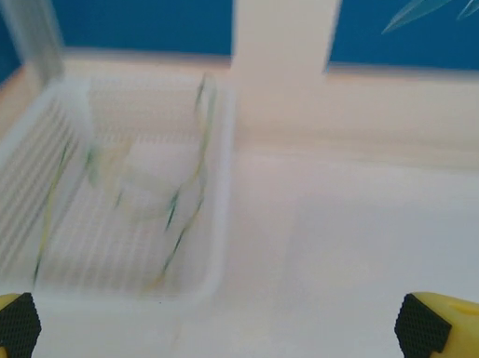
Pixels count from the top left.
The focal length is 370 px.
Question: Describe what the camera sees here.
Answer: A blurry view shows a white slatted plastic basket on a pale surface, with thin green and yellowish strands in it. Blue areas are visible along the top, separated by a pale vertical strip. Black and yellow gripper fingertips show at the lower left and right edges.

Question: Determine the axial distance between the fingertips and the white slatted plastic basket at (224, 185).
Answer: Around 25.2 cm forward.

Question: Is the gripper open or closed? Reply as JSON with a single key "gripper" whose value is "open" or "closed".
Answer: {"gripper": "open"}

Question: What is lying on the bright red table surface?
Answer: The surface isn't red but whitish, and a white plastic basket is sitting on it.

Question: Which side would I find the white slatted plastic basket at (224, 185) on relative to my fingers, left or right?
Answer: The answer is right.

